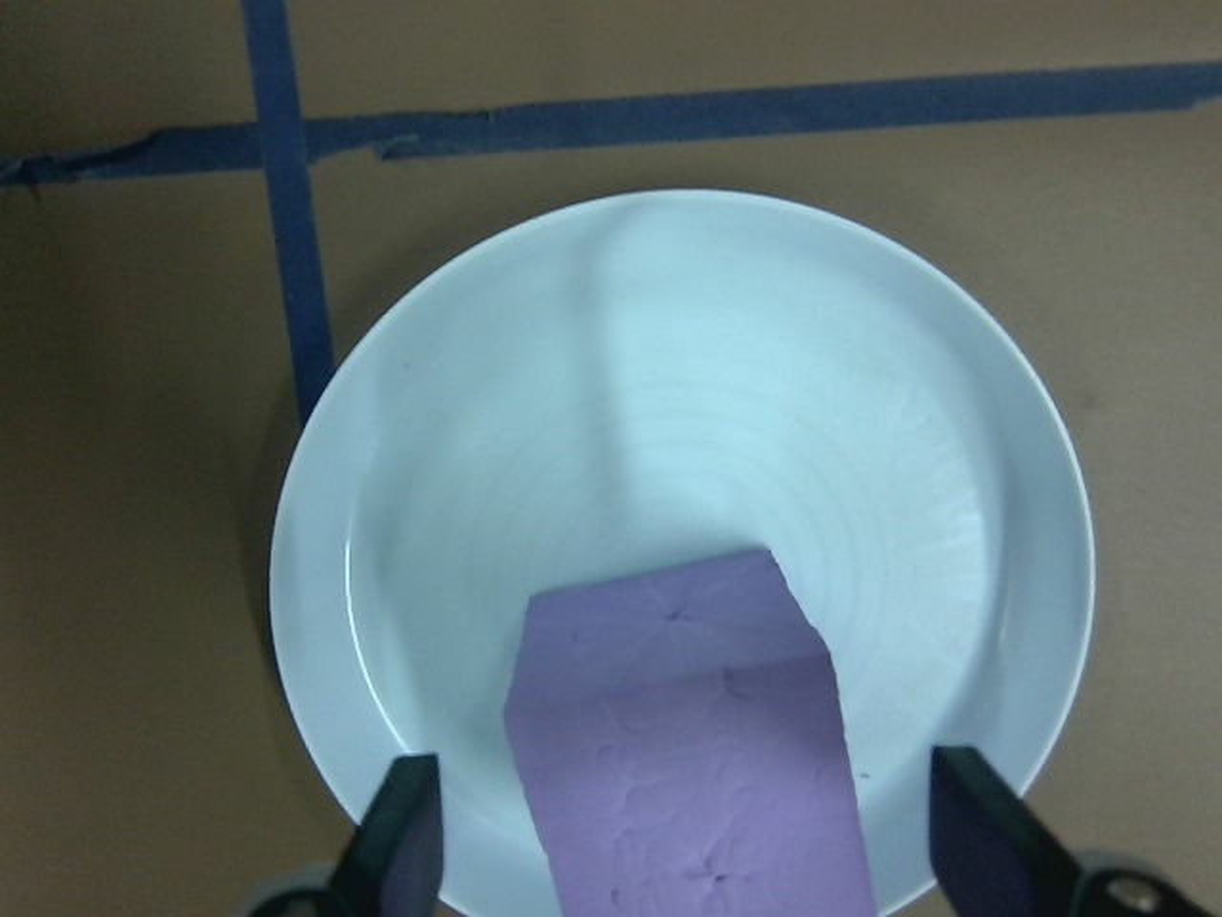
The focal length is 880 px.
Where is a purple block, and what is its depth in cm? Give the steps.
Position in the image: (697, 767)
Endpoints: (522, 783), (842, 728)
Span in pixels = √((842 - 522)² + (783 - 728)²) = 325 px
Real span ≈ 6.1 cm
Distance = focal length × real span / span in pixels = 880 × 6.1 / 325 = 16.5 cm
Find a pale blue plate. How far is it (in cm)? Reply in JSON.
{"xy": [575, 440], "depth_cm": 21.8}
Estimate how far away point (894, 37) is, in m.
0.205
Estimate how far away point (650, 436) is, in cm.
21.7
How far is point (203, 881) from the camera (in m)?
0.243
